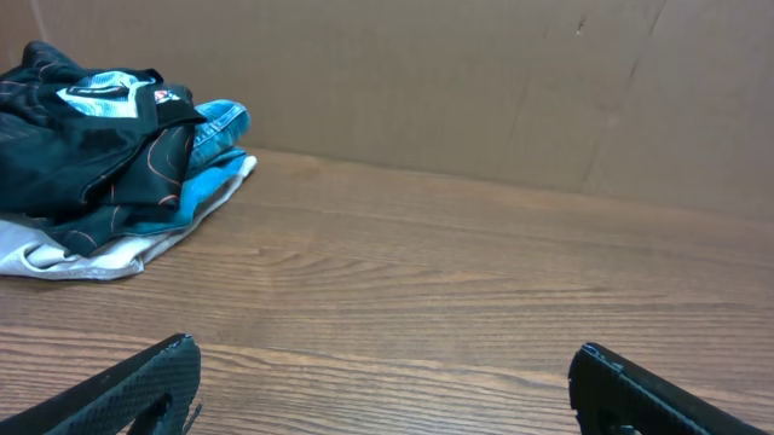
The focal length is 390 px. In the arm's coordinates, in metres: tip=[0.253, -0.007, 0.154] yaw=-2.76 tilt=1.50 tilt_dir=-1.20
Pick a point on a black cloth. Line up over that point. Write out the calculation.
Black cloth: at (92, 168)
Spot straight below the gripper: below the image
Error right in the image ≈ -0.228 m
Error up in the image ≈ 0.225 m
Image right, in the arm's axes = (cos(yaw), sin(yaw)) = (cos(-2.76), sin(-2.76)) = (-0.928, -0.372)
Image up, in the arm's axes = (-sin(yaw), cos(yaw)) = (0.372, -0.928)
Move = error right × image right + error up × image up = -0.228 × (-0.928, -0.372) + 0.225 × (0.372, -0.928) = (0.295, -0.124) m
Goal = tip + move = (0.253, -0.007) + (0.295, -0.124) = (0.548, -0.131) m
Length of the move = √(0.295² + (-0.124)²) = 0.320 m
Already lined up (within 0.02 m)? 0.320 ≥ 0.02, so no
